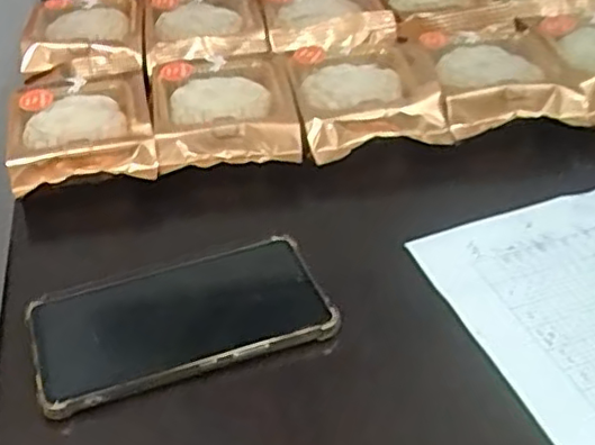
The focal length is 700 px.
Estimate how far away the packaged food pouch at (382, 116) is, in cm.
50.8
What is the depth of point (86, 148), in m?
0.49
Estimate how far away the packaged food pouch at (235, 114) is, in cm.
51.3
